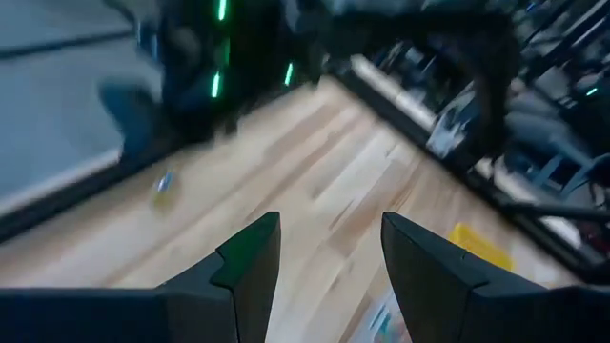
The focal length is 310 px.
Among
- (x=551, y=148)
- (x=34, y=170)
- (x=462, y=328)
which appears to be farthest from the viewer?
(x=551, y=148)

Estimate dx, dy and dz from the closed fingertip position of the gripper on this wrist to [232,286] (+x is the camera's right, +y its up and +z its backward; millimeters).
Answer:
(-24, -2, 51)

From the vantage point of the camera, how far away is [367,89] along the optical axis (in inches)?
29.01

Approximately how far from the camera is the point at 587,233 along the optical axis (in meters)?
0.749

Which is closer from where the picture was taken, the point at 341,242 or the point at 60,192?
the point at 60,192

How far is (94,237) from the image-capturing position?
0.320 m

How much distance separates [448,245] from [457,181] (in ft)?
2.202

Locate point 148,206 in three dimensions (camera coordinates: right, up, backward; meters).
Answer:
(-0.188, -0.038, -0.364)

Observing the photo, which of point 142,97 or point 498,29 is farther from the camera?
point 498,29

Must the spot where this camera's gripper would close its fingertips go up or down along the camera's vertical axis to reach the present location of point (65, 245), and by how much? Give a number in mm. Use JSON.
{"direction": "down", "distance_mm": 52}

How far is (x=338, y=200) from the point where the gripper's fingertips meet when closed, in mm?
393

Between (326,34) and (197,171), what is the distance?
0.266 m

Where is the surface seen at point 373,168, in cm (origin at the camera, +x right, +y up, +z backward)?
(12.5, 1.2, -58.7)

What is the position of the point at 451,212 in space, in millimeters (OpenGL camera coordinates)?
(283, -76, -603)

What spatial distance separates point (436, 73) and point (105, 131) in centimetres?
237.2

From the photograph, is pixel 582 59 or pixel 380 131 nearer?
pixel 380 131

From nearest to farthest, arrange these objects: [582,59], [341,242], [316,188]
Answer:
[341,242]
[316,188]
[582,59]

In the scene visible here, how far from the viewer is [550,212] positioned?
0.621 metres

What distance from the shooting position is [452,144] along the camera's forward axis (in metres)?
0.727

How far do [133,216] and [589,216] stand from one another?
775mm

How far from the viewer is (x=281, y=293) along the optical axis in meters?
0.368

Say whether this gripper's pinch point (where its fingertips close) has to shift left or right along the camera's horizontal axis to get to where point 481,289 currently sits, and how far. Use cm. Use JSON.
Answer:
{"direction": "right", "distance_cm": 2.3}

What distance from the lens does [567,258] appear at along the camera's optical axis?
0.646m

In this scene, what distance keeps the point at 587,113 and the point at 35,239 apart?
6.991 ft

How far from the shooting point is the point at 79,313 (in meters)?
0.035

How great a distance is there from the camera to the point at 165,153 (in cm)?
41.0

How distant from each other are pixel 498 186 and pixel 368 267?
0.448 m
